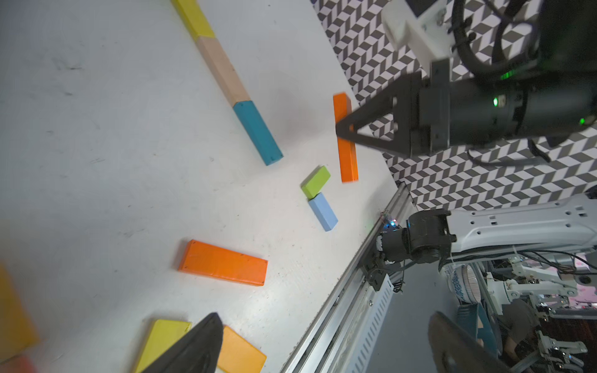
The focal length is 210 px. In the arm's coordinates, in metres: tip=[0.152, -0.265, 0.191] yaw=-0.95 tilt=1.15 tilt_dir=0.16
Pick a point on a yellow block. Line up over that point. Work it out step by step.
Yellow block: at (168, 330)
Spot straight below the gripper: (193, 317)
Error right in the picture ≈ -0.020 m
Error up in the picture ≈ -0.009 m
Picture right, in the arm's axes = (cos(yaw), sin(yaw)) = (cos(-0.95), sin(-0.95)) = (0.582, -0.813)
Picture up, in the arm's axes = (-sin(yaw), cos(yaw)) = (0.813, 0.582)
Move = error right × picture right + error up × picture up = -0.020 × (0.582, -0.813) + (-0.009) × (0.813, 0.582) = (-0.019, 0.011) m
Target = tip + move = (0.152, -0.265) + (-0.019, 0.011) = (0.133, -0.254) m
Length of the move = √((-0.019)² + 0.011²) = 0.022 m
Already lined up (within 0.02 m)? 0.022 ≥ 0.02, so no
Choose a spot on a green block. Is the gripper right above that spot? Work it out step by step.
Green block: at (312, 187)
Spot straight below the gripper: (193, 317)
Error right in the picture ≈ 0.143 m
Error up in the picture ≈ 0.188 m
Picture right, in the arm's axes = (cos(yaw), sin(yaw)) = (cos(-0.95), sin(-0.95)) = (0.582, -0.813)
Picture up, in the arm's axes = (-sin(yaw), cos(yaw)) = (0.813, 0.582)
Move = error right × picture right + error up × picture up = 0.143 × (0.582, -0.813) + 0.188 × (0.813, 0.582) = (0.236, -0.007) m
Target = tip + move = (0.152, -0.265) + (0.236, -0.007) = (0.388, -0.272) m
Length of the move = √(0.236² + (-0.007)²) = 0.236 m
Lined up (within 0.02 m)? 0.236 ≥ 0.02, so no
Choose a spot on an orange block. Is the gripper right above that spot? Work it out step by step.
Orange block: at (210, 260)
Spot straight below the gripper: (193, 317)
Error right in the picture ≈ 0.002 m
Error up in the picture ≈ 0.049 m
Picture right, in the arm's axes = (cos(yaw), sin(yaw)) = (cos(-0.95), sin(-0.95)) = (0.582, -0.813)
Picture up, in the arm's axes = (-sin(yaw), cos(yaw)) = (0.813, 0.582)
Move = error right × picture right + error up × picture up = 0.002 × (0.582, -0.813) + 0.049 × (0.813, 0.582) = (0.041, 0.027) m
Target = tip + move = (0.152, -0.265) + (0.041, 0.027) = (0.193, -0.238) m
Length of the move = √(0.041² + 0.027²) = 0.049 m
Lined up (within 0.02 m)? 0.049 ≥ 0.02, so no
